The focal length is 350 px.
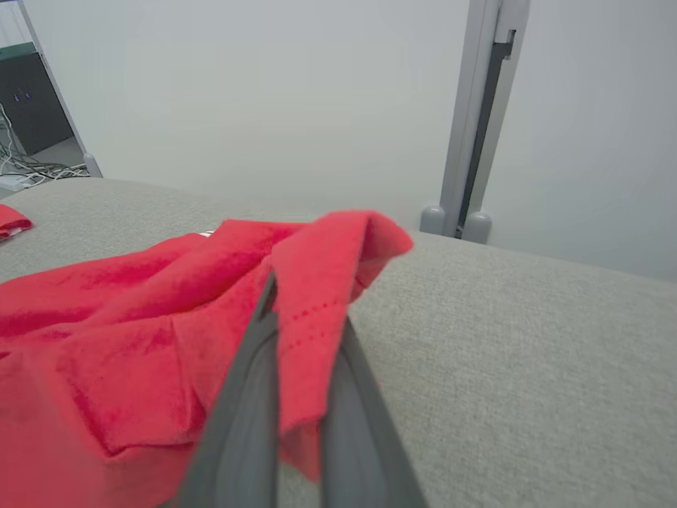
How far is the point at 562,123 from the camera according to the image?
0.466 m

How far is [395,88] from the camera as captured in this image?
0.518 metres

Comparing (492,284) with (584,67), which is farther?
(584,67)

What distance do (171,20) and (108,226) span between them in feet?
1.532

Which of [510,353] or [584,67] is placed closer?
[510,353]

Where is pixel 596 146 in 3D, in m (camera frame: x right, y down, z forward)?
(0.331, -0.139, 0.466)

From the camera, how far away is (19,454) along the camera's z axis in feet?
0.449

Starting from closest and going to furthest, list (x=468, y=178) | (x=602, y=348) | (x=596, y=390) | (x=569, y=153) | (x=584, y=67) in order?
1. (x=596, y=390)
2. (x=602, y=348)
3. (x=584, y=67)
4. (x=569, y=153)
5. (x=468, y=178)

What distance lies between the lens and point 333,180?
0.650 meters

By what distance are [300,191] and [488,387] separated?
563mm

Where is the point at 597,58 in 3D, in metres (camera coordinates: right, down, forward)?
(0.301, -0.228, 0.414)

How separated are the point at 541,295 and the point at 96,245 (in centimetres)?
39.1

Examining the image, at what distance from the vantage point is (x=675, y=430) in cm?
17.6

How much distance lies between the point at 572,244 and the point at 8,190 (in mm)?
1973

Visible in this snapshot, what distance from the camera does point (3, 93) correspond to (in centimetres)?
144.4

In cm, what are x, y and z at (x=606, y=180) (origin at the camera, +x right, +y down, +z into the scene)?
(35.7, -9.9, 48.4)

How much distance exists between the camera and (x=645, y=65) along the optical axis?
40.1cm

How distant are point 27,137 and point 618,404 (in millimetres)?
2335

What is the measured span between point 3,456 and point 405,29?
57.2 centimetres

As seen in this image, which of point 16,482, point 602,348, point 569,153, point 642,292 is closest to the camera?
point 16,482

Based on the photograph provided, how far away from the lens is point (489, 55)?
46.1 centimetres

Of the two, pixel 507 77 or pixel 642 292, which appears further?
pixel 507 77

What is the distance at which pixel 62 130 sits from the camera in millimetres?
1745
